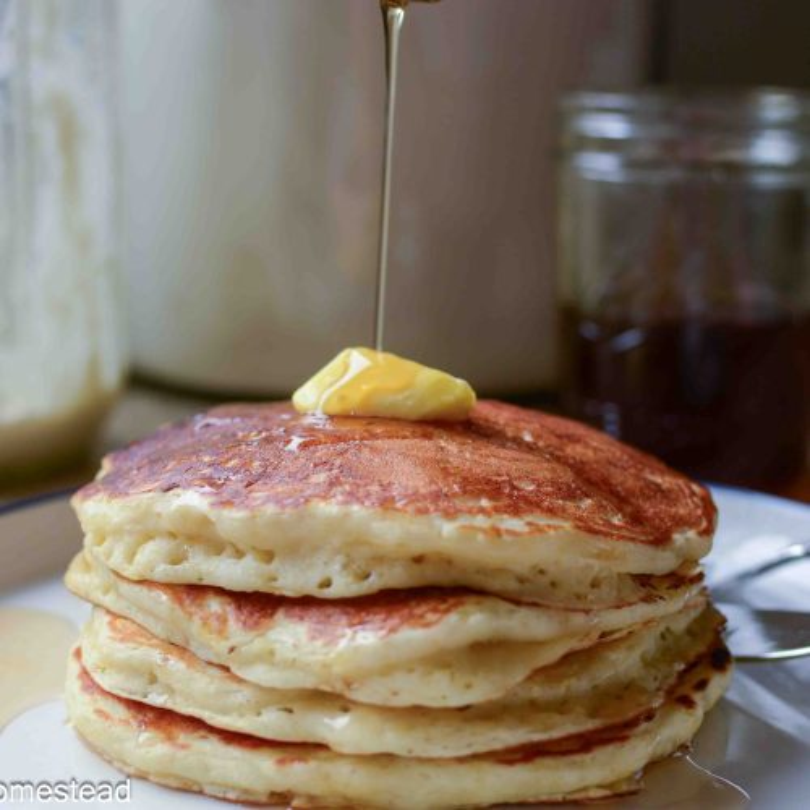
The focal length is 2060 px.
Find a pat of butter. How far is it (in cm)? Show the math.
Location: (384, 389)
Edge pixels: (303, 384), (473, 396)
Apparent span = sqrt((473 - 303)^2 + (396 - 384)^2) = 170 px
True span: about 3.2 cm
Distance = focal length * true span / apparent span = 2060 * 3.2 / 170 = 38.8 cm
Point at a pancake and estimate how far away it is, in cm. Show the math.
Location: (394, 509)
Edge pixels: (73, 499), (715, 514)
Apparent span = sqrt((715 - 73)^2 + (514 - 499)^2) = 642 px
True span: about 11.0 cm
Distance = focal length * true span / apparent span = 2060 * 11.0 / 642 = 35.3 cm
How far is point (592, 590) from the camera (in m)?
0.35
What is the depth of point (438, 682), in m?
0.34
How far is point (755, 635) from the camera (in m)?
0.41
